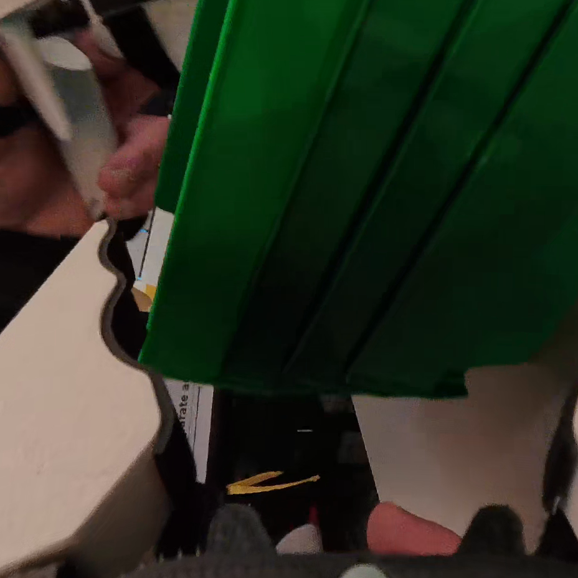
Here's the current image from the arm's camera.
Query: For this image, determine the depth of the surface at x=228, y=438. (in centimetres)
Result: 69.8 centimeters
Query: How far away from the viewer does the surface at x=554, y=428 sit? (in centimetres)
Result: 22.0 centimeters
Query: Please compare the surface at x=61, y=180 and the surface at x=202, y=352 and say which is nearer to the camera.
Result: the surface at x=202, y=352
Query: What distance separates the surface at x=279, y=435 from the camera? (in centimetres)
Result: 172.9 centimeters
Query: Find which of the surface at x=414, y=184 and the surface at x=304, y=97 lies farther from the camera.
Result: the surface at x=414, y=184
